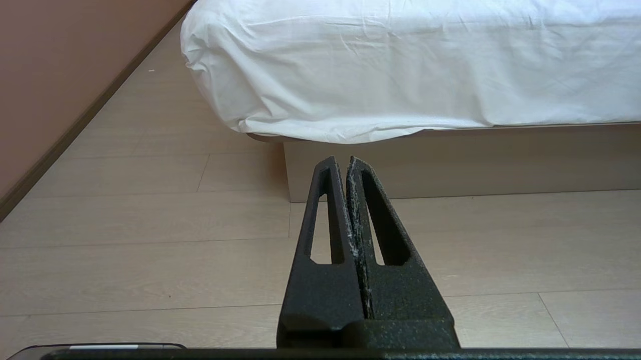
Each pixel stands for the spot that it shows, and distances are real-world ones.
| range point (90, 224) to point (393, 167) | 35.5 in. |
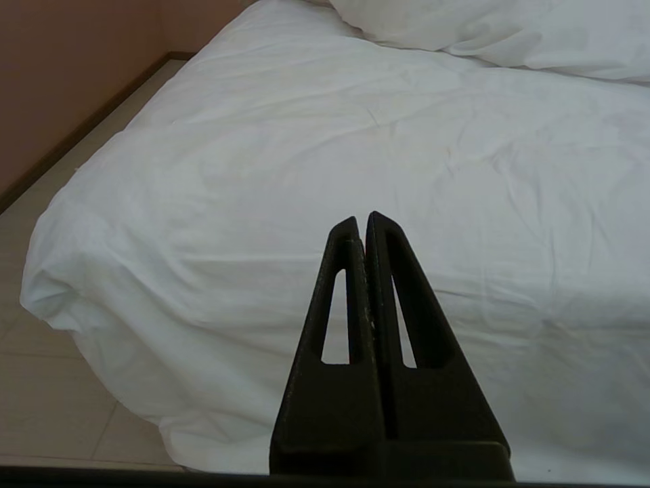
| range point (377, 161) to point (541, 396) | 9.6 in. |
